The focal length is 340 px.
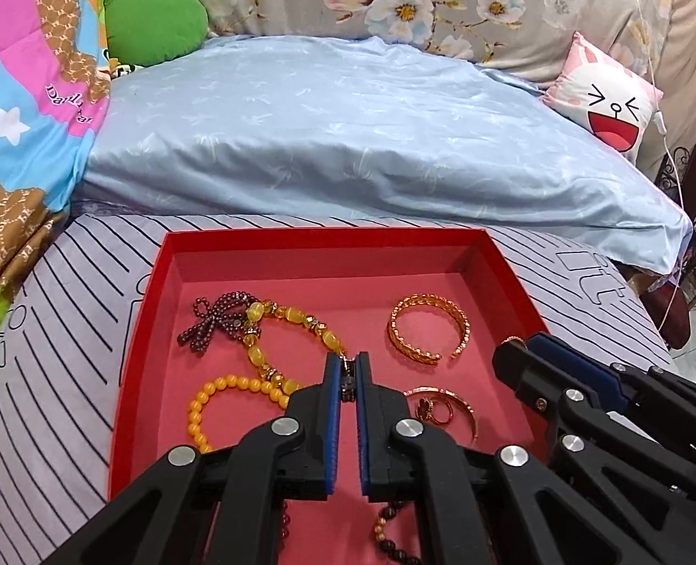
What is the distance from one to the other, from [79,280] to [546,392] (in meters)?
0.332

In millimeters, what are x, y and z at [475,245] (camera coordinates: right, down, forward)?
(103, -29, 256)

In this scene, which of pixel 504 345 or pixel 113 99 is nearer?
pixel 504 345

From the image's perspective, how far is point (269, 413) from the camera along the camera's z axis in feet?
0.595

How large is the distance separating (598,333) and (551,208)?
241mm

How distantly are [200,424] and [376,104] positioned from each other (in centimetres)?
49.1

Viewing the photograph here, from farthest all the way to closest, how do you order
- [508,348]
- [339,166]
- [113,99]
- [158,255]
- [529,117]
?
[529,117]
[113,99]
[339,166]
[158,255]
[508,348]

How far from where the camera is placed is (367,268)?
0.256 meters

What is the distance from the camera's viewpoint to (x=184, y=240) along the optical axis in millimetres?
211

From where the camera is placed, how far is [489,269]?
0.800 feet

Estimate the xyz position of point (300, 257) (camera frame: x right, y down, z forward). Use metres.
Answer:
(-0.034, -0.018, 0.238)

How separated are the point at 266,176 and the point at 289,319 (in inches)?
8.18

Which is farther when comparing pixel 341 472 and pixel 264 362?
pixel 264 362

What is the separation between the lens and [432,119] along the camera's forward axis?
466mm

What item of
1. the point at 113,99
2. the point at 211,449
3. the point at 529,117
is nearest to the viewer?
the point at 211,449

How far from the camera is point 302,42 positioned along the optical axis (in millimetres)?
802

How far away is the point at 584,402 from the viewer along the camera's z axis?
89 millimetres

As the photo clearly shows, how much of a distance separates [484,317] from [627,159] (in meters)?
1.000

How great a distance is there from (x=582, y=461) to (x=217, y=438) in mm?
173

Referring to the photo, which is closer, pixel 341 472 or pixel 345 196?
pixel 341 472

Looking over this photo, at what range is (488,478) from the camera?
65 mm

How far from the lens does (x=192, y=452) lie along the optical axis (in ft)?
0.219

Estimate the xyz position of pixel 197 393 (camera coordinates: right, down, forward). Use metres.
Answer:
(-0.091, 0.067, 0.181)
